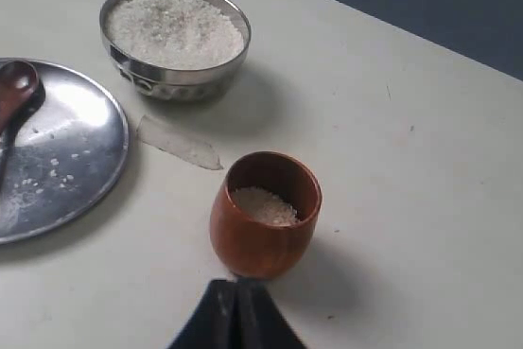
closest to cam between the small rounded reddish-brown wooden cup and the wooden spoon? The small rounded reddish-brown wooden cup.
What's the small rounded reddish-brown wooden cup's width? ~2.6 in.
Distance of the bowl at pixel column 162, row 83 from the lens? ~15.8 in.
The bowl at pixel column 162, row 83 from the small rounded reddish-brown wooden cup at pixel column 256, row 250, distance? ~7.1 in.
